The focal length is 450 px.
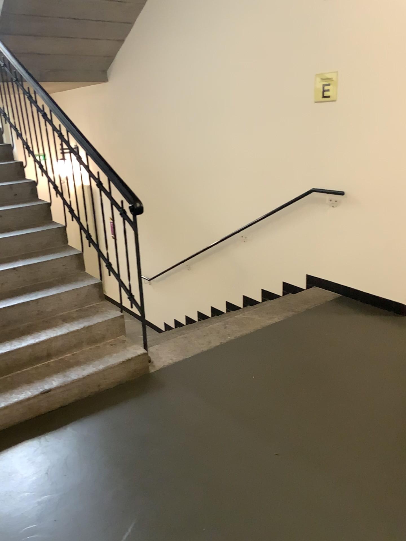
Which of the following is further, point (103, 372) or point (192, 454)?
point (103, 372)

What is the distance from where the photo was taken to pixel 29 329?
2.78 meters

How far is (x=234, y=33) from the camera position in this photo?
4266mm

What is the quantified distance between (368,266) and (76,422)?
250 cm

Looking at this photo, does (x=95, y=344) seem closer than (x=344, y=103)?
Yes

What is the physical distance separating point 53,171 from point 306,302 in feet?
7.90

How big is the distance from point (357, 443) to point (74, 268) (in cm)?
220

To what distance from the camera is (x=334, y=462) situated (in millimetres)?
2014

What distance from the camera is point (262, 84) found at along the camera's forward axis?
4.11m

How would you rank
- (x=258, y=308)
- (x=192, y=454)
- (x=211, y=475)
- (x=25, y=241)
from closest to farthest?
1. (x=211, y=475)
2. (x=192, y=454)
3. (x=25, y=241)
4. (x=258, y=308)

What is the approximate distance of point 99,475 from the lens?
1.99m

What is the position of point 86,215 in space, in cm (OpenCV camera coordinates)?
(-86, -36, 333)

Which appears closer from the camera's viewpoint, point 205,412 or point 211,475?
point 211,475

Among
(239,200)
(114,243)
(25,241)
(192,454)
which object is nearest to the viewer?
(192,454)

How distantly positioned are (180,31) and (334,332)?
367cm

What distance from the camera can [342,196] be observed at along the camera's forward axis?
3.68 m

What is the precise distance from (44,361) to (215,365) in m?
1.05

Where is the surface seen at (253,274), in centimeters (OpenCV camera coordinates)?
(54, 11, 472)

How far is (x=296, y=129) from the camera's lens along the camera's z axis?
12.8ft

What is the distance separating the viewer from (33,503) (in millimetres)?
1865

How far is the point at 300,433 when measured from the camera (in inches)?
87.2

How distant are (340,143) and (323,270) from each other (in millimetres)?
1114

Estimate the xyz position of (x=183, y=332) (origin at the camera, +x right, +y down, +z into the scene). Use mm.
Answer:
(-133, 493, 3287)
